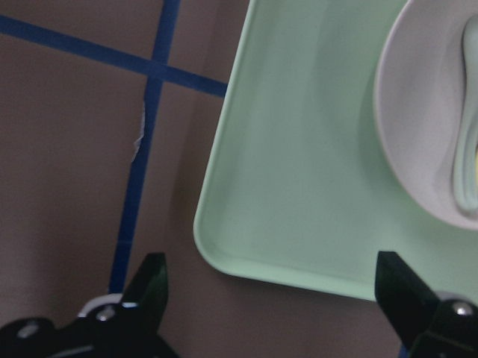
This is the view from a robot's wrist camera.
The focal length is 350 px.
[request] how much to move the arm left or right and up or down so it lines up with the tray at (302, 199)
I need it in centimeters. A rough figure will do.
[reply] That's 3 centimetres to the right and 0 centimetres up.
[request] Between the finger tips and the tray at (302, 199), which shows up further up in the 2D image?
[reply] The tray at (302, 199) is further up in the 2D image.
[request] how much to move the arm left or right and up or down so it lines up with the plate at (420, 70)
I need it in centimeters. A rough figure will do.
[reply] That's 11 centimetres to the right and 9 centimetres up.
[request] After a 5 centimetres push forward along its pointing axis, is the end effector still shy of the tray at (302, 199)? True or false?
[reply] true
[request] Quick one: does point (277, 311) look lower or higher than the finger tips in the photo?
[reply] Point (277, 311) is lower in the photo.
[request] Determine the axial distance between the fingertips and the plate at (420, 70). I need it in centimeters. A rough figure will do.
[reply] 11 centimetres more.
